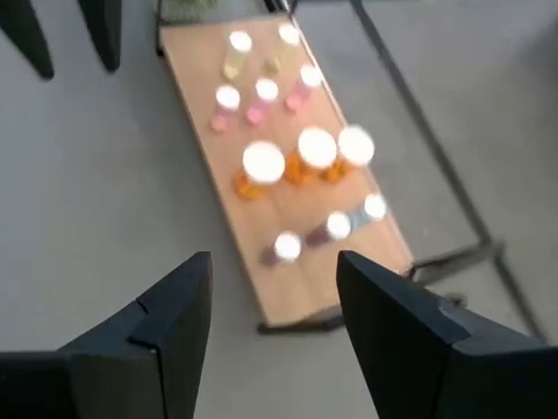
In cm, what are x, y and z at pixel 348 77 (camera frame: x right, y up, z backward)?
(27.1, 52.5, -152.6)

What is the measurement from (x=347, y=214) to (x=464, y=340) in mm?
361

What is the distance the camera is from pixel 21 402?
0.033 m

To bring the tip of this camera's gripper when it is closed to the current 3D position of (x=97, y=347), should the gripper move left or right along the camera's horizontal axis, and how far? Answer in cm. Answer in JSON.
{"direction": "left", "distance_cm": 2.8}

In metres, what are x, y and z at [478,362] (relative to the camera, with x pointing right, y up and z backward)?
(0.029, -0.022, -0.057)

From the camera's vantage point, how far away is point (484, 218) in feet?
4.995

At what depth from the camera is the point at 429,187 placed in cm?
149.0

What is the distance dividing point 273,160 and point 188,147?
15.2 cm

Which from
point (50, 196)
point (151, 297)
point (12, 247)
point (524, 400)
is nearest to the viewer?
point (524, 400)

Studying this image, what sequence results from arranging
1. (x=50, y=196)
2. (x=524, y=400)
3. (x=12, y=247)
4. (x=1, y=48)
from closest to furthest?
1. (x=524, y=400)
2. (x=12, y=247)
3. (x=50, y=196)
4. (x=1, y=48)

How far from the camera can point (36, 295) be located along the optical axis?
0.370 m

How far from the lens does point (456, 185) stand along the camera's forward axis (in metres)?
1.542

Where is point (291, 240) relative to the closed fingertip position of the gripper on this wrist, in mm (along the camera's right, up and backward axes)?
(10, -11, -259)

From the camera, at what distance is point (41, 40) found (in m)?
0.167

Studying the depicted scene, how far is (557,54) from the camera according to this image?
2.025 m

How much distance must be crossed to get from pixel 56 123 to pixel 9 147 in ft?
0.191

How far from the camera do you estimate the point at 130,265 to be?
41.2cm

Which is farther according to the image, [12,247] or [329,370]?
[329,370]

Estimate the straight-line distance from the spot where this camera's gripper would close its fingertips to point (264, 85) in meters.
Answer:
0.347

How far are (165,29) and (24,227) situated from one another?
299mm

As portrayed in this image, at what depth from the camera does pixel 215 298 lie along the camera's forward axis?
432 millimetres

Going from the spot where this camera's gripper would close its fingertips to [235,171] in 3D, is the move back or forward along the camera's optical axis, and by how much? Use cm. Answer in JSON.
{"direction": "forward", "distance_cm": 33.2}

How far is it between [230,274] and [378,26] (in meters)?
1.585

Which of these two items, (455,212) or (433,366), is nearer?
(433,366)

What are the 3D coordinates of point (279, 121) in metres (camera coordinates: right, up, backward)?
(0.000, 0.112, -0.485)

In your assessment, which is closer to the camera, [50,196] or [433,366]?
[433,366]

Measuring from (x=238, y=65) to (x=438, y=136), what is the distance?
1320mm
